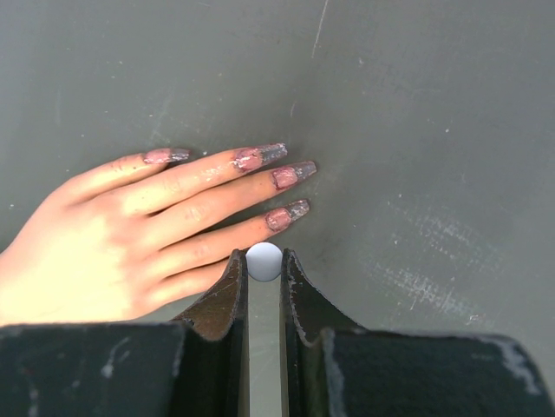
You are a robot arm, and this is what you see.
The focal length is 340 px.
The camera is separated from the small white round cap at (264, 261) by 13.1 centimeters.
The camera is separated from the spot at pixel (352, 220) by 17.8 centimeters.
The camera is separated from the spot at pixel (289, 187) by 17.3 centimeters.
